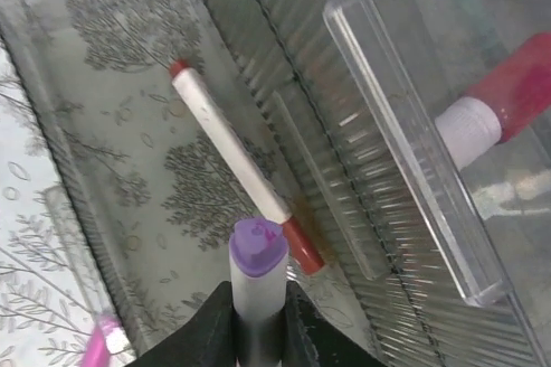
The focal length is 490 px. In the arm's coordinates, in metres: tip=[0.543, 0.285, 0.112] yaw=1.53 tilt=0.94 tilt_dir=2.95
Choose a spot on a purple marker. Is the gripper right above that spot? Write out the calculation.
Purple marker: at (257, 272)
Spot straight below the gripper: (221, 278)
Gap right in the picture ≈ -0.008 m, after correcting for the viewing angle (in raw pixels, the point is right of the landing spot)
Gap up in the picture ≈ 0.008 m
Picture right, in the arm's axes = (cos(yaw), sin(yaw)) = (cos(1.53), sin(1.53)) = (0.041, 0.999)
Picture up, in the arm's axes = (-sin(yaw), cos(yaw)) = (-0.999, 0.041)
Move = gap right × picture right + gap up × picture up = -0.008 × (0.041, 0.999) + 0.008 × (-0.999, 0.041) = (-0.008, -0.008) m
New position = tip + move = (0.543, 0.285) + (-0.008, -0.008) = (0.535, 0.277) m
Length of the move = √((-0.008)² + (-0.008)²) = 0.011 m
Lined up (within 0.02 m)? 0.011 < 0.02, so yes
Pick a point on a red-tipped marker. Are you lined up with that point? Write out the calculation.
Red-tipped marker: at (240, 166)
Spot straight below the gripper: (221, 278)
Gap right in the picture ≈ 0.008 m
Gap up in the picture ≈ 0.054 m
Picture right, in the arm's axes = (cos(yaw), sin(yaw)) = (cos(1.53), sin(1.53)) = (0.041, 0.999)
Picture up, in the arm's axes = (-sin(yaw), cos(yaw)) = (-0.999, 0.041)
Move = gap right × picture right + gap up × picture up = 0.008 × (0.041, 0.999) + 0.054 × (-0.999, 0.041) = (-0.054, 0.010) m
New position = tip + move = (0.543, 0.285) + (-0.054, 0.010) = (0.489, 0.295) m
Length of the move = √((-0.054)² + 0.010²) = 0.055 m
Lined up (within 0.02 m)? 0.055 ≥ 0.02, so no
